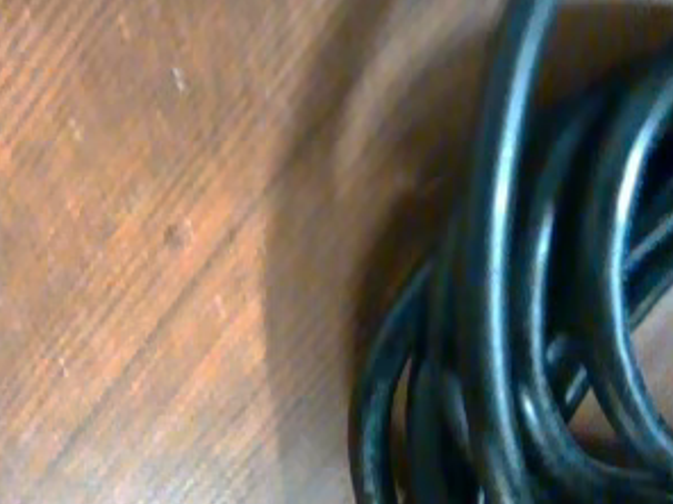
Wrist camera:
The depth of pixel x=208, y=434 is 0.11 m.
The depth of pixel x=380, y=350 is 0.10 m.
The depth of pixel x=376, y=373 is 0.10 m.
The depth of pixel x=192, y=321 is 0.10 m.
